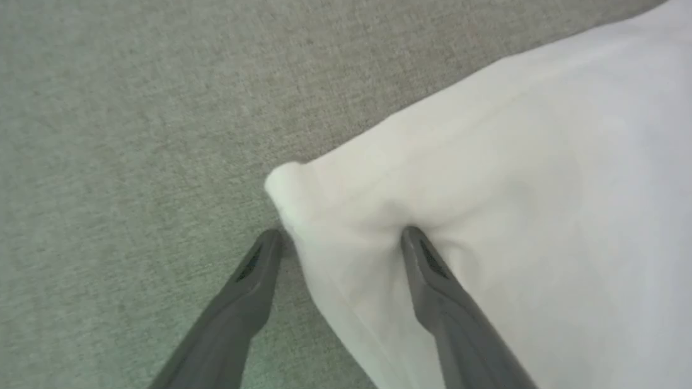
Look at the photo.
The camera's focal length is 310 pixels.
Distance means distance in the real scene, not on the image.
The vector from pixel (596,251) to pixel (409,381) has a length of 8.1 centimeters.
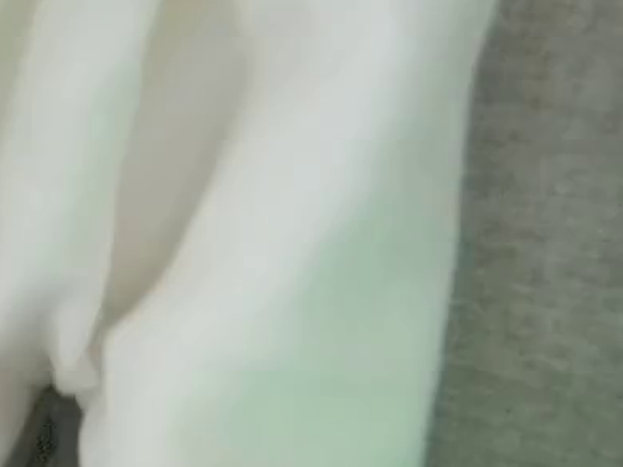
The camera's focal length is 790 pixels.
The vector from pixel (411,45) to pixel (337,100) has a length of 0.8 centimeters.
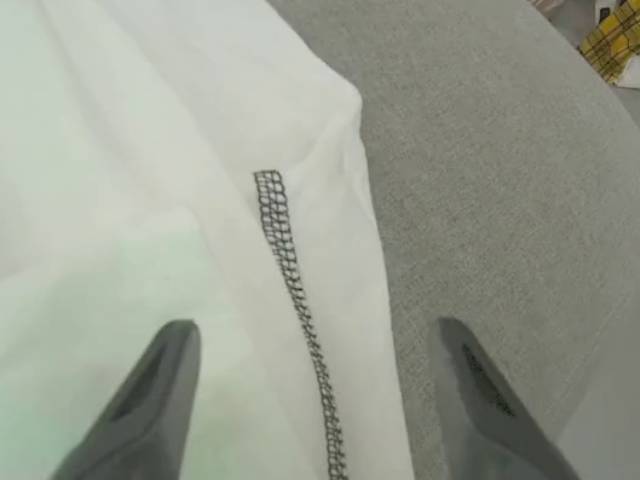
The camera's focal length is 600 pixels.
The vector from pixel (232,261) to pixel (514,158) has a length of 17.0 centimeters.
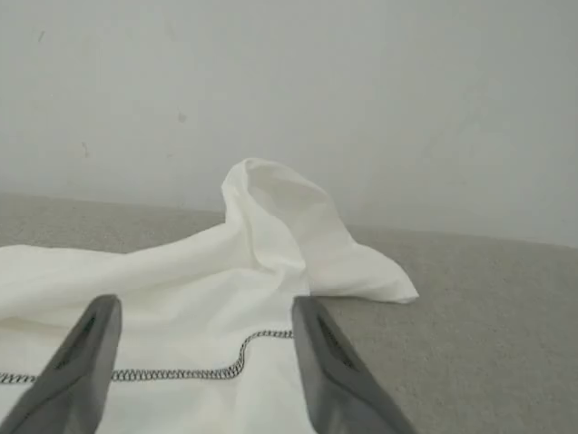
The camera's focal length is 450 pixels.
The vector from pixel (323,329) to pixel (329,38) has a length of 40.7 centimeters.
